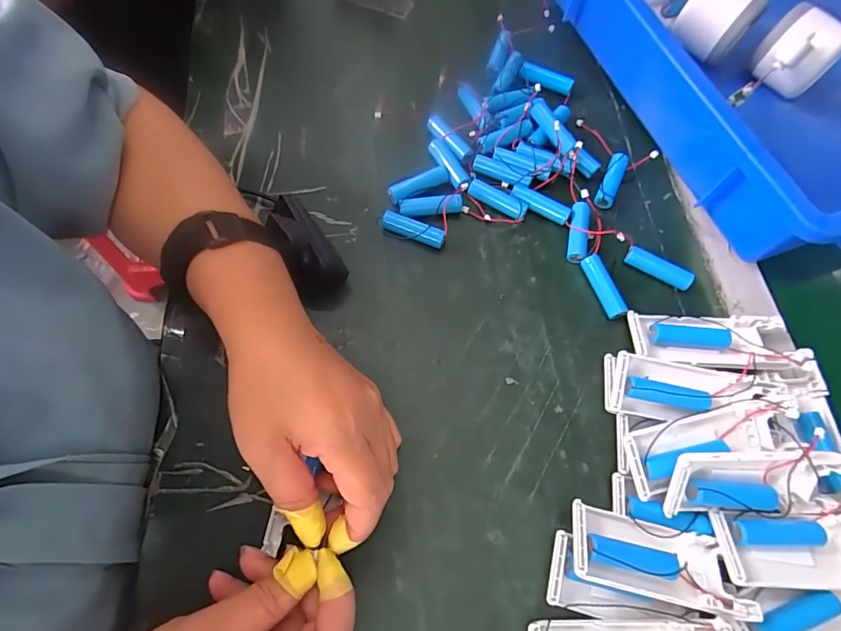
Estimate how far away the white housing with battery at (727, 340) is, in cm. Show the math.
Endpoints: (633, 347), (802, 353)
True size ~ 11.8 cm
Apparent size = sqrt((802 - 633)**2 + (353 - 347)**2) = 169 px
Focal length ~ 450 px
Distance = focal length * true size / apparent size = 450 * 11.8 / 169 = 31.4 cm
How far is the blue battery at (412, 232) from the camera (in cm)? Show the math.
Endpoints: (381, 218), (444, 241)
True size ~ 5.1 cm
Apparent size = sqrt((444 - 381)**2 + (241 - 218)**2) = 67 px
Distance = focal length * true size / apparent size = 450 * 5.1 / 67 = 34.3 cm
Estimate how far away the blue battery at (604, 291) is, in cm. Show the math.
Endpoints: (587, 256), (620, 317)
True size ~ 5.2 cm
Apparent size = sqrt((620 - 587)**2 + (317 - 256)**2) = 69 px
Distance = focal length * true size / apparent size = 450 * 5.2 / 69 = 33.9 cm
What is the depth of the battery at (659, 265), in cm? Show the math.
Endpoints: (626, 252), (692, 284)
True size ~ 5.5 cm
Apparent size = sqrt((692 - 626)**2 + (284 - 252)**2) = 73 px
Distance = focal length * true size / apparent size = 450 * 5.5 / 73 = 33.9 cm
